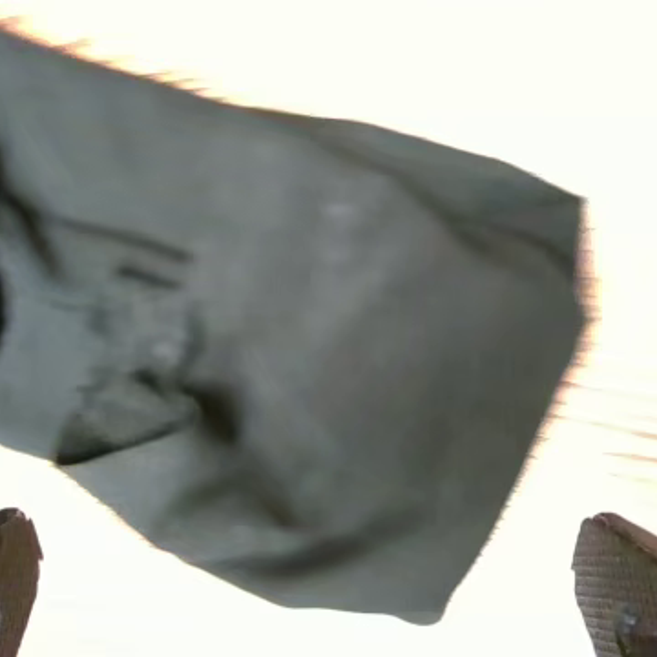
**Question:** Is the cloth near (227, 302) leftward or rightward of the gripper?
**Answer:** left

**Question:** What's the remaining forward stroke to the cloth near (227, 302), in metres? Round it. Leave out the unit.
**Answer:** 0.16

